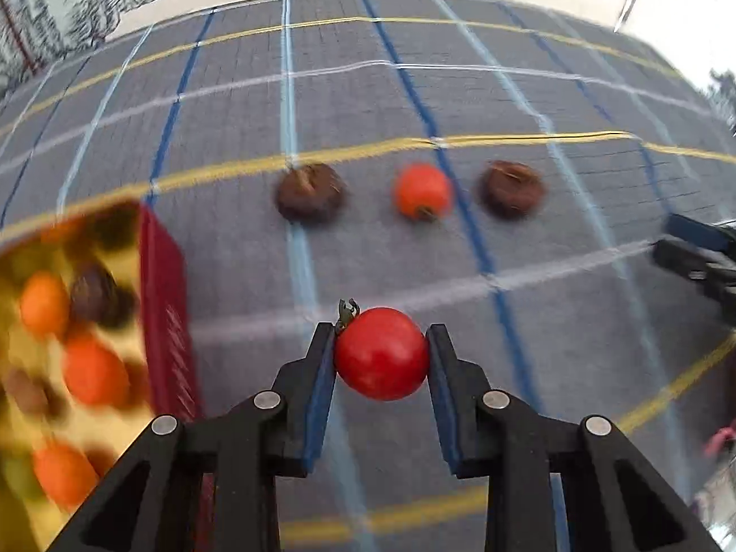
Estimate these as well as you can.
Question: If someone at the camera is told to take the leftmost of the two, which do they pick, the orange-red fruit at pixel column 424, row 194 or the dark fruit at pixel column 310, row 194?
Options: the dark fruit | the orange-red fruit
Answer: the dark fruit

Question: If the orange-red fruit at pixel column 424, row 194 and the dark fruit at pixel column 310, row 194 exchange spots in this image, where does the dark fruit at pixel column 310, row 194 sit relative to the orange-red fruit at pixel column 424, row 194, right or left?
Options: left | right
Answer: right

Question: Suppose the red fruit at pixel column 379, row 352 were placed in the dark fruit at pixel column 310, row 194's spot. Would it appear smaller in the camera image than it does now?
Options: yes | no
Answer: yes

